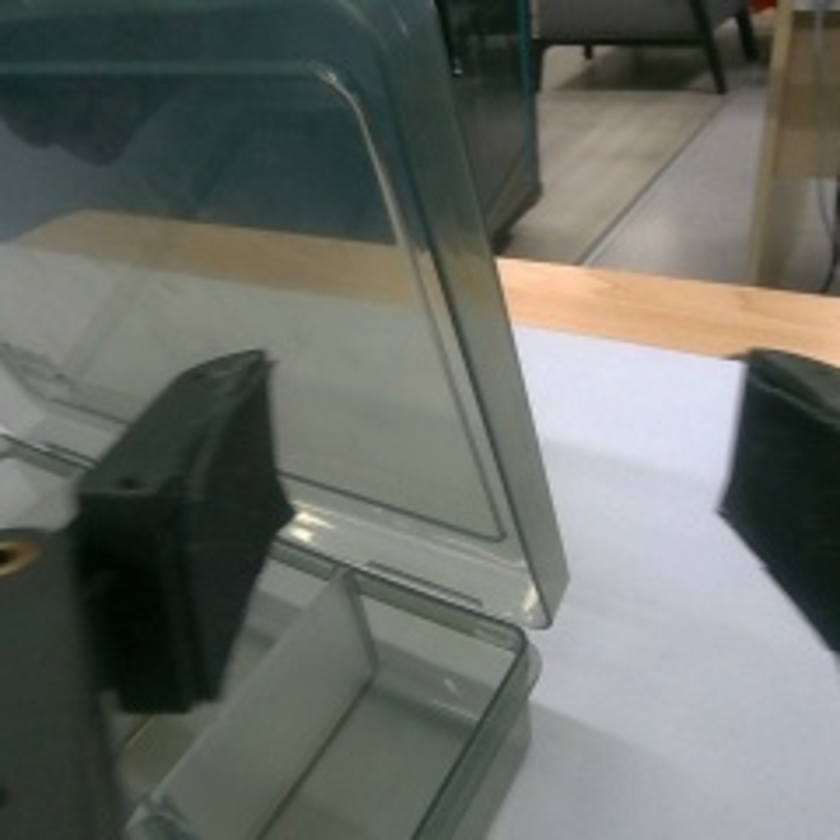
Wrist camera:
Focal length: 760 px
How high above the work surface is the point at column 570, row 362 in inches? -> 0.0 in.
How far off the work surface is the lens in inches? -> 7.0 in.
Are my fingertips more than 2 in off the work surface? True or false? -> True.
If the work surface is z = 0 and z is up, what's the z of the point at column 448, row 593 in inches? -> 1.8 in.
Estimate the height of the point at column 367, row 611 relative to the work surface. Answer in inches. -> 1.1 in.
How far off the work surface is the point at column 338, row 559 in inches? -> 1.7 in.
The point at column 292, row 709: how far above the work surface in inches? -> 1.0 in.
